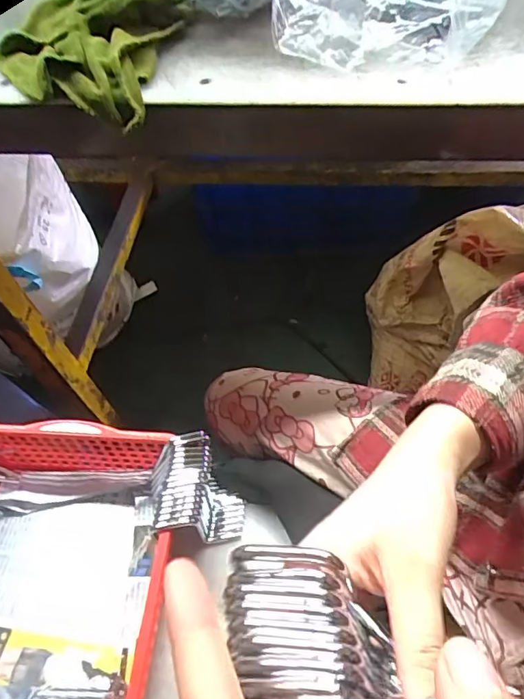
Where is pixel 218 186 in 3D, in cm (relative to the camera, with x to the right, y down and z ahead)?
(-10.8, -41.1, 124.7)

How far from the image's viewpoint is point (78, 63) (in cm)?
41.8

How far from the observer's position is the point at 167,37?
0.458 metres

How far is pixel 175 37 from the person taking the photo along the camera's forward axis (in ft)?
1.524

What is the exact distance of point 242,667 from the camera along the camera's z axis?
16.1 centimetres

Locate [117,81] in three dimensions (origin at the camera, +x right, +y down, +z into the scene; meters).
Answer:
(-0.120, -0.225, 0.416)

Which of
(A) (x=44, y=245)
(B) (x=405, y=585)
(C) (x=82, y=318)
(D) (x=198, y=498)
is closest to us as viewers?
(B) (x=405, y=585)

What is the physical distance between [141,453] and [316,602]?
1.393ft

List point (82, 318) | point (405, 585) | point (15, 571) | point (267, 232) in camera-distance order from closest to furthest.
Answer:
1. point (405, 585)
2. point (15, 571)
3. point (82, 318)
4. point (267, 232)

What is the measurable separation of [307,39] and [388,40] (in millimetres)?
70

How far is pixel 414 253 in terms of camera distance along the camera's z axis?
3.380 feet

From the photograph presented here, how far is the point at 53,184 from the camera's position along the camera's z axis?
0.890 metres

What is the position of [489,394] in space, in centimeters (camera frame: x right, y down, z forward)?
(12.4, 2.5, 26.6)

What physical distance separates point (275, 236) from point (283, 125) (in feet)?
3.351

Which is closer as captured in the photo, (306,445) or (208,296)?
(306,445)

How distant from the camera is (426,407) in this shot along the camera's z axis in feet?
0.907

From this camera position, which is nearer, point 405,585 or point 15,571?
point 405,585

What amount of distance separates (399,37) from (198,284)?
111.4cm

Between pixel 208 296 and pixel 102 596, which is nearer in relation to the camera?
pixel 102 596

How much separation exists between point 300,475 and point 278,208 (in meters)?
0.927

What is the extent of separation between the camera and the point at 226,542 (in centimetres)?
55.2

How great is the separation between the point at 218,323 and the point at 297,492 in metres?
0.948

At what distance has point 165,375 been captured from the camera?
57.17 inches
